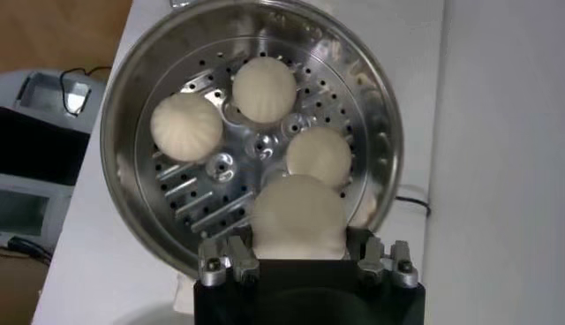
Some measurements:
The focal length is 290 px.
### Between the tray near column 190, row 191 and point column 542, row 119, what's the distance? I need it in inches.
The real-world distance between the tray near column 190, row 191 and point column 542, row 119 is approximately 17.5 in.

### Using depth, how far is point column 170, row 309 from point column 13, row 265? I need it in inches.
Measured point to point, point column 170, row 309 and point column 13, row 265 are 39.7 in apart.

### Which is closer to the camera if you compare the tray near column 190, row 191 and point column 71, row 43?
Weighing the tray near column 190, row 191 against point column 71, row 43 for camera distance, the nearer is the tray near column 190, row 191.

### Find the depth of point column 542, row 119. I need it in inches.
The depth of point column 542, row 119 is 14.5 in.

